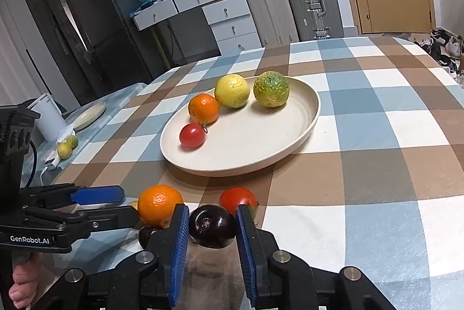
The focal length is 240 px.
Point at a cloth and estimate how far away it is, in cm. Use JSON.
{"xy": [395, 188], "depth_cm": 14.9}
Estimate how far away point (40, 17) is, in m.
1.976
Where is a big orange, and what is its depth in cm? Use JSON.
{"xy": [158, 200], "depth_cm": 18.9}
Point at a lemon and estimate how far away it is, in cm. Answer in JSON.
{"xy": [233, 90], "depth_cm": 30.4}
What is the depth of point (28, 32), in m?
2.149
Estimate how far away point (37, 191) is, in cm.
19.9
